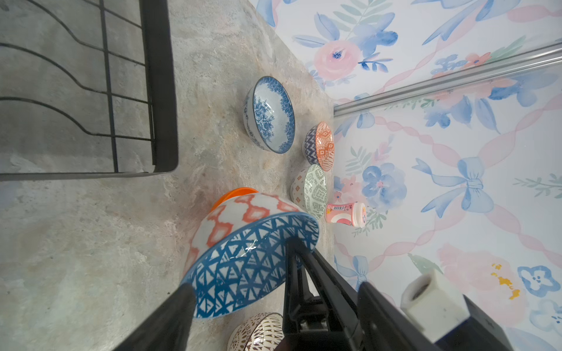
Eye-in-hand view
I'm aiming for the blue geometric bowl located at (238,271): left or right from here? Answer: Left.
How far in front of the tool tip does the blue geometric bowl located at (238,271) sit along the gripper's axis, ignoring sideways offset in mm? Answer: ~77mm.
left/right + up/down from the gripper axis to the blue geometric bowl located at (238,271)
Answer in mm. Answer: Left by 36mm, down by 77mm.
